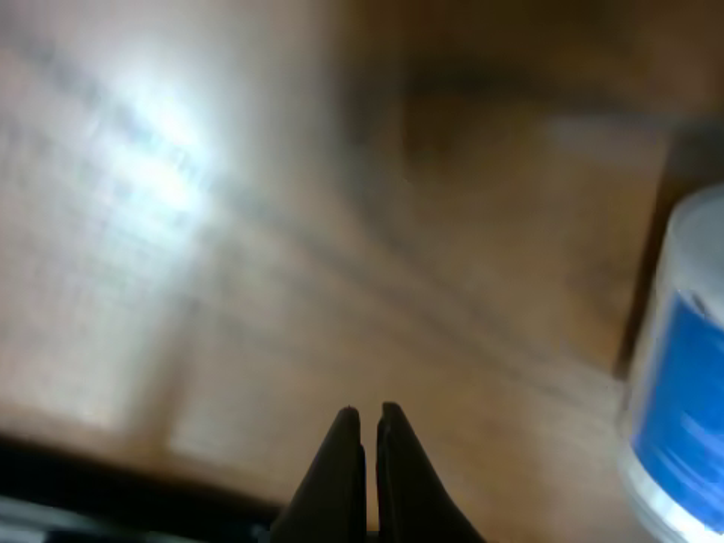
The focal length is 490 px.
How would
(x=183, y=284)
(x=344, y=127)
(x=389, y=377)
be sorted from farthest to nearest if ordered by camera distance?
1. (x=389, y=377)
2. (x=183, y=284)
3. (x=344, y=127)

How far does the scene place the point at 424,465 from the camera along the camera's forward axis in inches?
2.73

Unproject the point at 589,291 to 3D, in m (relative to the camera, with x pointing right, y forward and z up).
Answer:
(0.072, 0.155, -0.006)

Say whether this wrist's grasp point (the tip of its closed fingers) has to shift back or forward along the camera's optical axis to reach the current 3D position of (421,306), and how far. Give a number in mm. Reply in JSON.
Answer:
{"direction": "forward", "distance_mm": 59}

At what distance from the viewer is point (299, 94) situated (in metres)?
0.117

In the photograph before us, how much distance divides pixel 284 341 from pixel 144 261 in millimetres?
49

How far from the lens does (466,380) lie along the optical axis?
0.174 m

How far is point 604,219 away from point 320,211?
82 millimetres

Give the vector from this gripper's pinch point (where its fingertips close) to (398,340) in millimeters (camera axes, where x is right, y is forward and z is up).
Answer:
(12, 66, 12)

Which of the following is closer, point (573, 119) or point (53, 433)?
point (573, 119)

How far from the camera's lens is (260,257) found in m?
0.141

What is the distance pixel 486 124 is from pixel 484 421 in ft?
0.376

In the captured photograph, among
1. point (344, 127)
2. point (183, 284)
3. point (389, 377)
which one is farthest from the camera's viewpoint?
point (389, 377)

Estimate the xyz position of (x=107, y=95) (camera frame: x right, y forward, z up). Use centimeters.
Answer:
(-6.0, 11.4, 4.1)

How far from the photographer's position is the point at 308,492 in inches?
2.49

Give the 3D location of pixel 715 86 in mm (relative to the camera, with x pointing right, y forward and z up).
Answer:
(89, 122, 46)

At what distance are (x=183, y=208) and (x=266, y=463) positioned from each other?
11.1 centimetres

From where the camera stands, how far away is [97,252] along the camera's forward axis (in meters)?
0.137

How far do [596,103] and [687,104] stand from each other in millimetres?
24

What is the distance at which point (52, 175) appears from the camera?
0.124 metres

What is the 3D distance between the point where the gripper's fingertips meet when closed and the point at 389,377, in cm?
7.6

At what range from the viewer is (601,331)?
0.165m

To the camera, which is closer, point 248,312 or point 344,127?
point 344,127

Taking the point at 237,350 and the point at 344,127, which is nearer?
the point at 344,127

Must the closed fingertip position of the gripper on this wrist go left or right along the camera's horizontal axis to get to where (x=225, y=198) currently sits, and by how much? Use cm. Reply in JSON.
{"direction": "left", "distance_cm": 3.6}

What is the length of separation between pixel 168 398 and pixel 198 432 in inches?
0.76

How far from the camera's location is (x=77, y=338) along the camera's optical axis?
153mm
